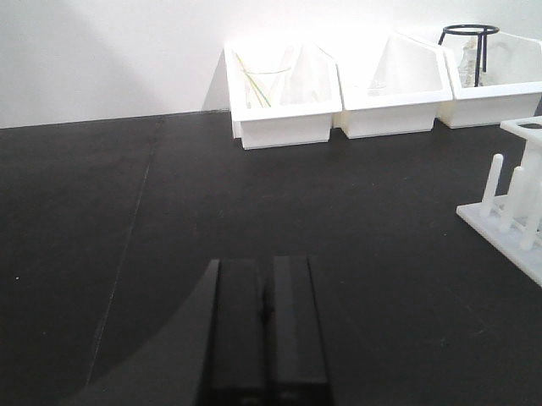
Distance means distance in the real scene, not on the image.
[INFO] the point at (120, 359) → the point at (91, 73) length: 58.8 centimeters
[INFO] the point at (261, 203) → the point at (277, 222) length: 4.5 centimeters
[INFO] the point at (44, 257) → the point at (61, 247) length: 1.9 centimeters
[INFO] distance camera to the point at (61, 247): 43.4 centimeters
